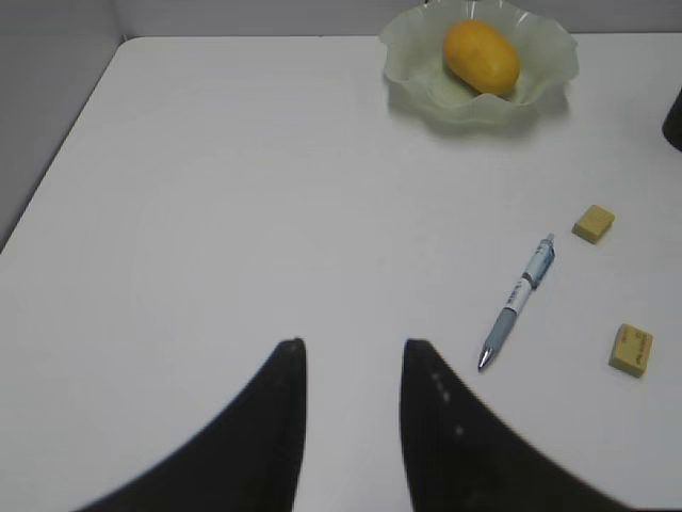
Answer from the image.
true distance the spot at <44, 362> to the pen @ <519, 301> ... 36 centimeters
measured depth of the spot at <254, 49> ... 68 centimeters
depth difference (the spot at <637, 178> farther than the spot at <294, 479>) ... 41 centimeters
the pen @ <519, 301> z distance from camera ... 41 centimeters
